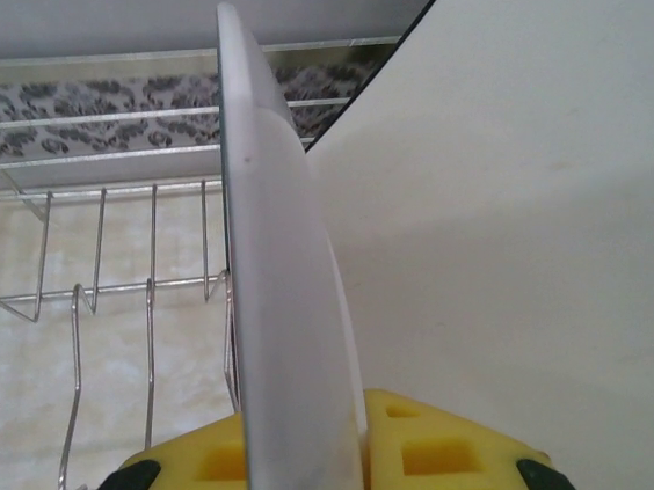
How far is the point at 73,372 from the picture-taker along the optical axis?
25.9cm

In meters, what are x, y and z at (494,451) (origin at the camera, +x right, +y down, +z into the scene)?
(0.024, 0.030, 0.066)

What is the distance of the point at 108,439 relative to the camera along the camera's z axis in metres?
0.248

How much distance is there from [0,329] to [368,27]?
0.865ft

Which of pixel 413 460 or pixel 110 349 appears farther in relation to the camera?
pixel 110 349

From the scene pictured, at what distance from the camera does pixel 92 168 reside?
0.912 feet

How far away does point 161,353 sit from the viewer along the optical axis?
265 mm

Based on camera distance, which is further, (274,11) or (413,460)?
(274,11)

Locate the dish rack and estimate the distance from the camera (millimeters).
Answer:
(150, 339), 265 millimeters

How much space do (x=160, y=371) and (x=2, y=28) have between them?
7.21 inches

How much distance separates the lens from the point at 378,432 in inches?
2.84

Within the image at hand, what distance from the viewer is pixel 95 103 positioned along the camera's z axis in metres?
0.232

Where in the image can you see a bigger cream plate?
(537, 248)

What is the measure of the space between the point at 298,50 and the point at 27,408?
0.240 metres

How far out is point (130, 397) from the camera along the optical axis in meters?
0.256

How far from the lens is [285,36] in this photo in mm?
208

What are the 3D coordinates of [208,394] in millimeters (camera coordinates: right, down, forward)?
(-67, 85, 259)

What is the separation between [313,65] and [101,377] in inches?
8.16
